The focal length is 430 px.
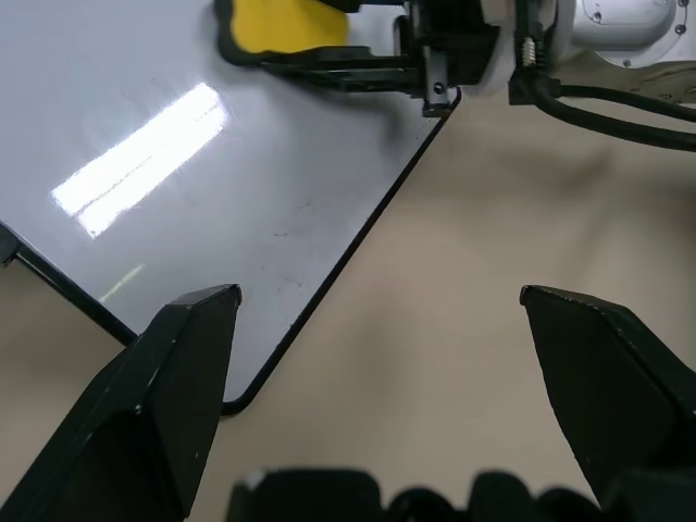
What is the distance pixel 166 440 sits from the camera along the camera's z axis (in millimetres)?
62

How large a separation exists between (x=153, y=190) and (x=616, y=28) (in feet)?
0.73

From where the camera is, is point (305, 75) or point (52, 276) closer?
point (52, 276)

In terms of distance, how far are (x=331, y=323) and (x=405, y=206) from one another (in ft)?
0.26

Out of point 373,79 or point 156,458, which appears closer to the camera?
point 156,458

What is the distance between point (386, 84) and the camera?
0.659 feet

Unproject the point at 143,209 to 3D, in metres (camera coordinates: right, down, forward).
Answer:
(-0.062, -0.016, 0.128)

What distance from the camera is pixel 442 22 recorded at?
0.597 ft

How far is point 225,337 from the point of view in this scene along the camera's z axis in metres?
0.10

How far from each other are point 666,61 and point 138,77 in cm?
25.6

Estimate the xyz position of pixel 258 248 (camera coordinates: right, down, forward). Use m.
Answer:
(-0.032, -0.005, 0.152)

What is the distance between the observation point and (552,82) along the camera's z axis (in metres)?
0.18

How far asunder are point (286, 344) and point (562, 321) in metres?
0.09

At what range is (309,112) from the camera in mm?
179

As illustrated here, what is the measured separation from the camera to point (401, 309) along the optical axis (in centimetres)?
18.7

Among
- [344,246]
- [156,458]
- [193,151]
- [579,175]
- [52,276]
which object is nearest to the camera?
[156,458]

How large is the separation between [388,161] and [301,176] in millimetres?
53

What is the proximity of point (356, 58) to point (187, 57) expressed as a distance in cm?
7.6

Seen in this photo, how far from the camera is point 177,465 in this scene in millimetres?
65

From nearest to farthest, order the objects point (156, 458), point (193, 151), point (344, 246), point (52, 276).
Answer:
1. point (156, 458)
2. point (52, 276)
3. point (193, 151)
4. point (344, 246)

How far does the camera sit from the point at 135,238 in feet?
0.41

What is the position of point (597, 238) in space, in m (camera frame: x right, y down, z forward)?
(0.133, -0.013, 0.226)

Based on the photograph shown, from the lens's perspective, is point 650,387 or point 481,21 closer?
point 650,387
